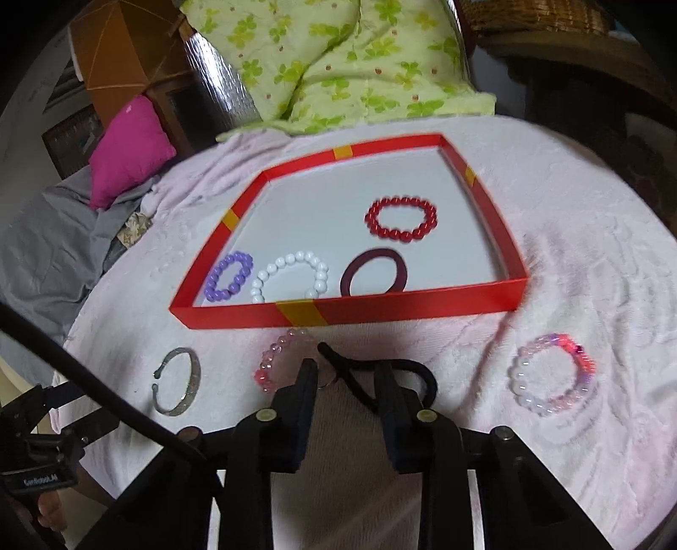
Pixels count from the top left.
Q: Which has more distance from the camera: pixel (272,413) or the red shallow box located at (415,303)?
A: The red shallow box located at (415,303)
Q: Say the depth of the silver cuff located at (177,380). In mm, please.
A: Around 179 mm
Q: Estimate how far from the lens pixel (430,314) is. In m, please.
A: Around 0.15 m
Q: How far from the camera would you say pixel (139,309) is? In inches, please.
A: Around 11 in
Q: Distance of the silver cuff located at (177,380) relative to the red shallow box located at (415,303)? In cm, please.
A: Around 20 cm
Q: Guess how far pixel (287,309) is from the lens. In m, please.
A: Around 0.16 m
